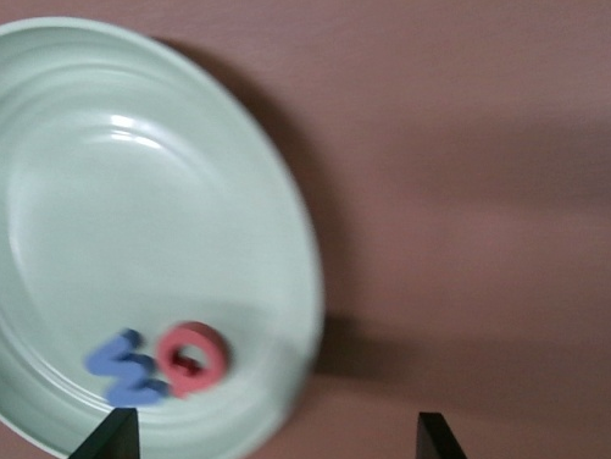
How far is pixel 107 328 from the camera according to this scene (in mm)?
227

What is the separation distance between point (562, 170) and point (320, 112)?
0.09 m

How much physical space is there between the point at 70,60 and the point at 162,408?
16.0cm

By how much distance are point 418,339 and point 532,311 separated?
4.6 cm

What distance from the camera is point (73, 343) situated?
0.768ft

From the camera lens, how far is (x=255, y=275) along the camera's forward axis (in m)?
0.20

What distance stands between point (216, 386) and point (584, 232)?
0.547 ft

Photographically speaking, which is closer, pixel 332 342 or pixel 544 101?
pixel 544 101

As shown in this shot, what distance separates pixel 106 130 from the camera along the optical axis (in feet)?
0.67

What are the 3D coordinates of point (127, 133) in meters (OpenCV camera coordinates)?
(-0.075, -0.040, 0.202)

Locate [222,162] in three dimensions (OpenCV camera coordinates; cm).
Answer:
(-3.3, -2.7, 19.2)

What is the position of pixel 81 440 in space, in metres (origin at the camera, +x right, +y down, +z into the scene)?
(-0.112, 0.105, 0.229)

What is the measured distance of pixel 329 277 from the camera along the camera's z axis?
0.20m

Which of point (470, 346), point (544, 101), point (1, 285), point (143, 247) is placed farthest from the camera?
point (1, 285)

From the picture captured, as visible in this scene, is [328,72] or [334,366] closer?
[328,72]

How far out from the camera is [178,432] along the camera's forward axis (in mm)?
221

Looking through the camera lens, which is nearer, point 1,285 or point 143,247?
point 143,247

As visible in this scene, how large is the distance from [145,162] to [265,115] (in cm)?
5.6

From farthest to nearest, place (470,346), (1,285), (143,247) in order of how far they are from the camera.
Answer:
(1,285) → (143,247) → (470,346)

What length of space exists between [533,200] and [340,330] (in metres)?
0.09

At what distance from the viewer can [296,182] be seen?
192 millimetres

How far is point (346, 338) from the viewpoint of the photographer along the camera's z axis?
202 millimetres

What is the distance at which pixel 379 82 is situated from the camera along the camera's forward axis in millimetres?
177
